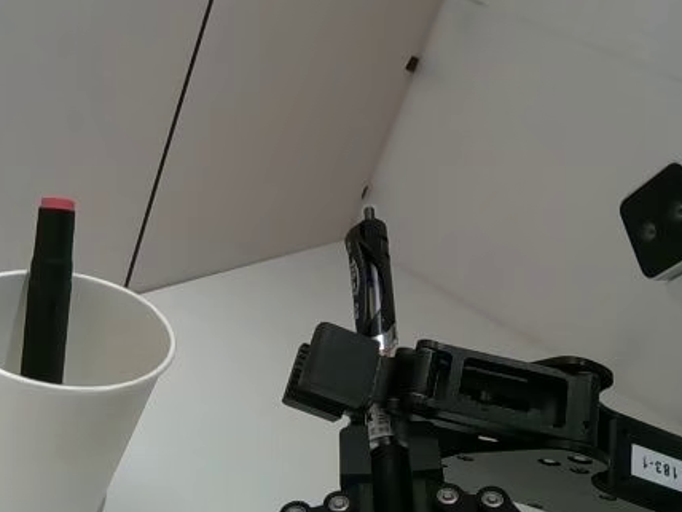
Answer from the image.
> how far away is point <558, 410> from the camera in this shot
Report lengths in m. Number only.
0.165
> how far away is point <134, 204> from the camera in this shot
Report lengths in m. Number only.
0.479
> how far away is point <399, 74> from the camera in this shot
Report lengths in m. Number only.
0.751
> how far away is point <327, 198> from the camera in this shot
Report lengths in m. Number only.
0.746
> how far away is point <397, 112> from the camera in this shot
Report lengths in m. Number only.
0.797
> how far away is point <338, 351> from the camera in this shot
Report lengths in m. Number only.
0.173
